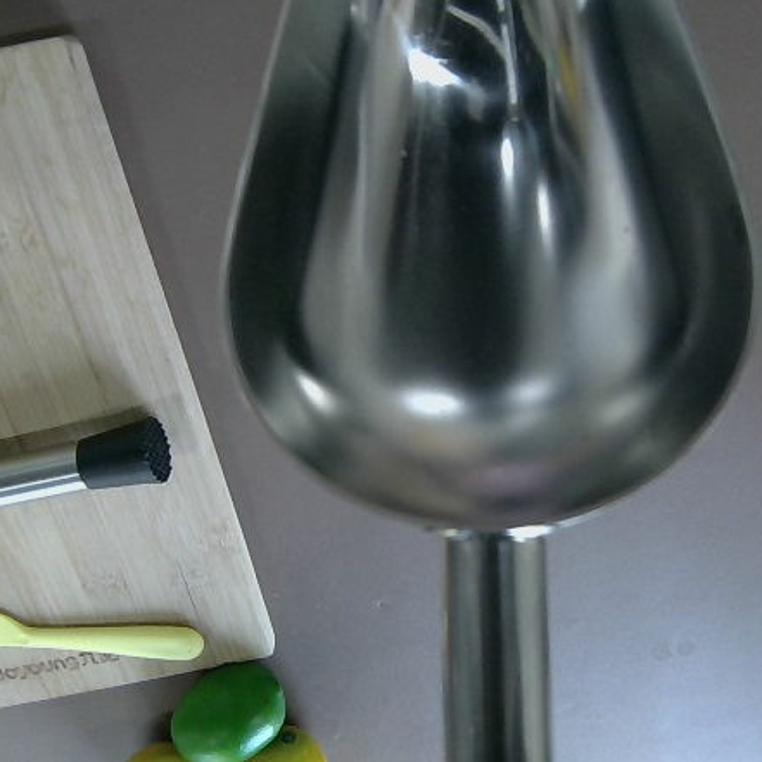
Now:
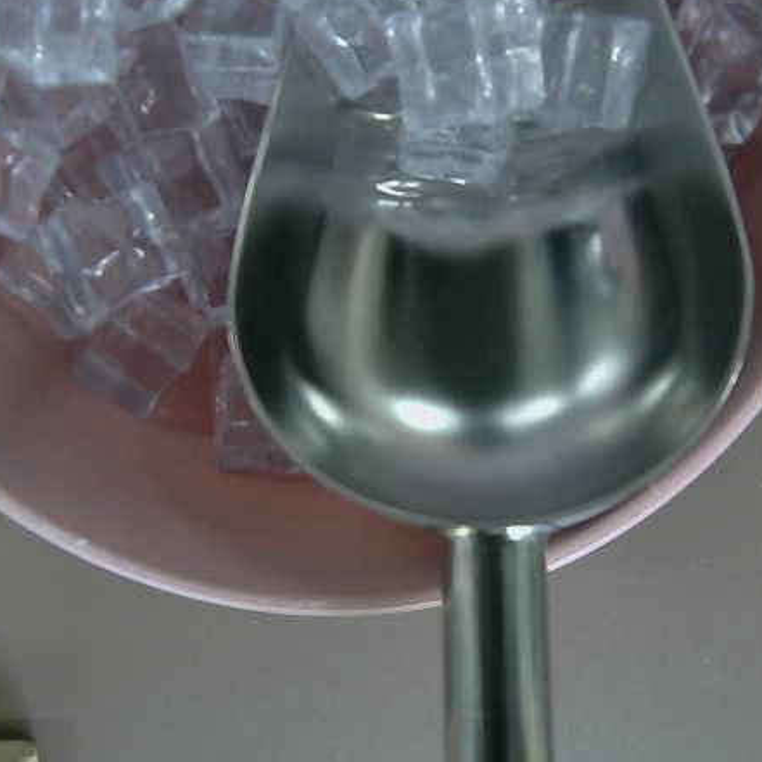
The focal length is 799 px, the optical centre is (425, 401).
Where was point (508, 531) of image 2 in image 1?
moved
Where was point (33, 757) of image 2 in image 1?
[81, 45]
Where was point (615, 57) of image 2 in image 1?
out of view
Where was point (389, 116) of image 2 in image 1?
out of view
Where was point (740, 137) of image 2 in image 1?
out of view
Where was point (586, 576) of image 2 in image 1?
out of view
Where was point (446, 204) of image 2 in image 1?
out of view
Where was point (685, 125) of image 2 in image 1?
out of view
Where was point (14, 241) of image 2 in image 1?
out of view
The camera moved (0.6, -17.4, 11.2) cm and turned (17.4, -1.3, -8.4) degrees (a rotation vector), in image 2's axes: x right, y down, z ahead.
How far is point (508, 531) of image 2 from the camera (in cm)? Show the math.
Same point in image 1: it moved, so can't triangulate
Depth by eye ~ 13.6 cm
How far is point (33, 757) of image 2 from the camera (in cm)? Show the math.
Same point in image 1: (81, 45)
Lens distortion: small
Corrected for the turn = (81, 45) rotated by (-17.4, 1.3, 8.4) degrees = (165, 270)
Shift in y = 270 - 757 = -487 px
Pixels from centre = 270 - 401 = -131 px
Depth = (focal length * move down - pixels from centre * move ahead) / shift = (799 * (-17.4) - (-131) * 11.2) / (-487) = (-13902.6 - (-1467.2)) / (-487) = -12435.4 / (-487) = 25.5 cm
